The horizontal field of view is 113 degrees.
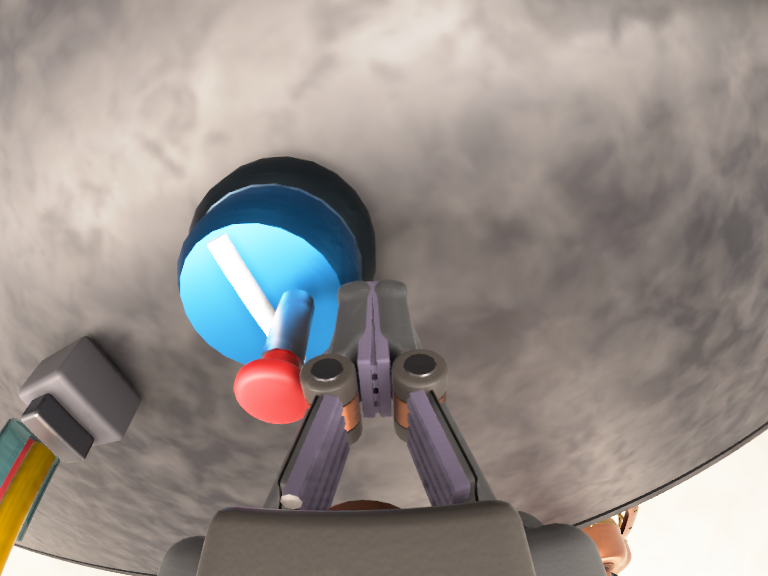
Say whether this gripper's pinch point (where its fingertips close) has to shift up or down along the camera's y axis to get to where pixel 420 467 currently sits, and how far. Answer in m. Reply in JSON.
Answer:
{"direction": "down", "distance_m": 0.032}

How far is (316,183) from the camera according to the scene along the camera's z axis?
17.5 centimetres

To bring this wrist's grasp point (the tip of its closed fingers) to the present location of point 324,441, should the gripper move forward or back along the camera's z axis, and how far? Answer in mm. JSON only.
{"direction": "back", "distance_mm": 53}

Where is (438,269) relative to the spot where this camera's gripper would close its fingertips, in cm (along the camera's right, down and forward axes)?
(3.5, -2.5, 9.1)

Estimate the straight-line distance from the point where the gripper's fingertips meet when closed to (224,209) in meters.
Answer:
0.080

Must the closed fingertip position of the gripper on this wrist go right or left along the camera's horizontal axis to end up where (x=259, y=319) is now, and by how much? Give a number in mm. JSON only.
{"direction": "left", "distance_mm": 51}

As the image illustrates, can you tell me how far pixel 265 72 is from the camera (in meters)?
0.166

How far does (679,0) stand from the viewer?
13.7 cm

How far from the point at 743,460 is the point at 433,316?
10.585 ft

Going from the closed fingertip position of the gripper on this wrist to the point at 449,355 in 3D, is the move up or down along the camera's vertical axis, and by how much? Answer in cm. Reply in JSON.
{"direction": "down", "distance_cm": 3.1}

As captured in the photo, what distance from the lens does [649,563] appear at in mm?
1639

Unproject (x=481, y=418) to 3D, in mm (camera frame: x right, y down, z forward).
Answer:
(79, 106, 297)

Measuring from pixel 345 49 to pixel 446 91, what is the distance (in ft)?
0.176

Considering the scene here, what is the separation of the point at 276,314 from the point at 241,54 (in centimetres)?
13.1

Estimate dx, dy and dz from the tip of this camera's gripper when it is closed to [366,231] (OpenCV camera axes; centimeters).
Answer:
(-0.5, -4.2, 5.5)

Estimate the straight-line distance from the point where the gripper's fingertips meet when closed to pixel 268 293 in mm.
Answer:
54

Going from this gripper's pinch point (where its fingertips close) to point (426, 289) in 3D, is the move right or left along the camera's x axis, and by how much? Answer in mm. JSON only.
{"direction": "right", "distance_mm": 29}

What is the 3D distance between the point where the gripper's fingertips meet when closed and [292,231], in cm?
5.0

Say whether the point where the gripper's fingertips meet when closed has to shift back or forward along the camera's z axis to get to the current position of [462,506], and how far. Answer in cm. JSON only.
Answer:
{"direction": "back", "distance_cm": 10.3}

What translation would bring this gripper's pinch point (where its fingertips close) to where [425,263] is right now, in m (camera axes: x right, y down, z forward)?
(0.027, -0.029, 0.088)
